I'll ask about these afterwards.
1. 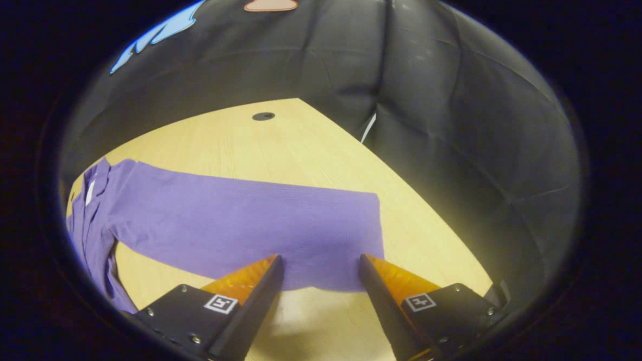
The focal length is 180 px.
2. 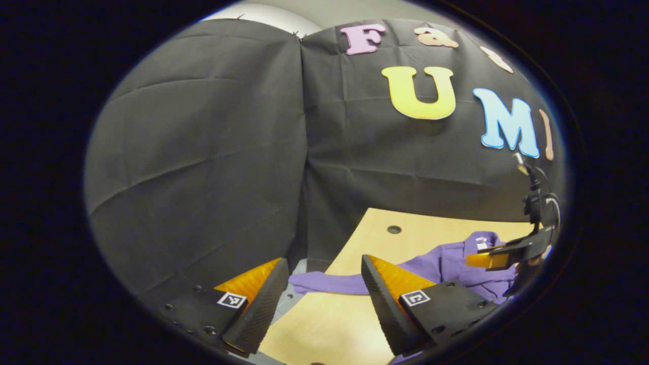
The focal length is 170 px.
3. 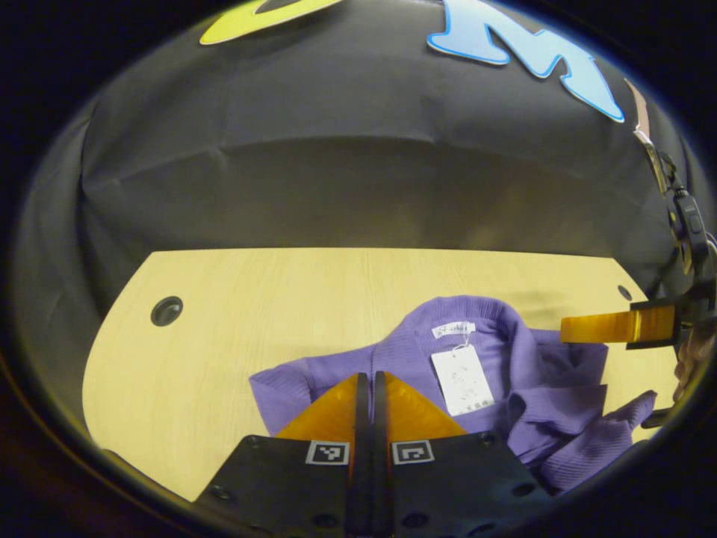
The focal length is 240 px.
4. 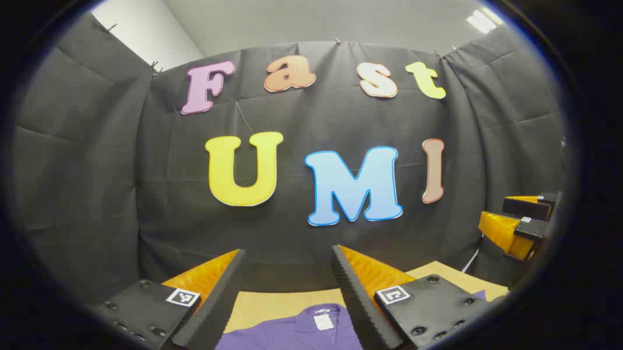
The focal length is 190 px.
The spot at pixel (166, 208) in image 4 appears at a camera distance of 76.4 cm.
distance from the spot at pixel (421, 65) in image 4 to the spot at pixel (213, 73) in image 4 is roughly 142.0 cm
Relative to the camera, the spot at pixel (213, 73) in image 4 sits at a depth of 98.3 cm.
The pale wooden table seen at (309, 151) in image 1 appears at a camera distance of 26.3 cm.
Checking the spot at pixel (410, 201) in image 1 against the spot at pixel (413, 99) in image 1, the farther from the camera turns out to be the spot at pixel (413, 99) in image 1.
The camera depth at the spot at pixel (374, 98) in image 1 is 52.3 cm.
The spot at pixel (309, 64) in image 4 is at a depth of 92.7 cm.
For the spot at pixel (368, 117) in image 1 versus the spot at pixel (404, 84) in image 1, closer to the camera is the spot at pixel (404, 84) in image 1.
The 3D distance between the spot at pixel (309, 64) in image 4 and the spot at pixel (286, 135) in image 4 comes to 54.8 cm.
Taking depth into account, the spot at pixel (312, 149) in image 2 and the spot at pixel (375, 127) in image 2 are 45.3 cm apart.
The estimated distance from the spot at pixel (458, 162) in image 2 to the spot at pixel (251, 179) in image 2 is 104.8 cm.
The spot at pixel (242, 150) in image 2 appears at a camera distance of 74.3 cm.
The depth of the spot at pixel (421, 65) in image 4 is 84.1 cm.
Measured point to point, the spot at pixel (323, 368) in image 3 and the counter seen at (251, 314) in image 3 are 14.7 cm apart.
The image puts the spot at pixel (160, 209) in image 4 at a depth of 76.1 cm.
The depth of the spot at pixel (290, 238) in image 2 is 105.8 cm.
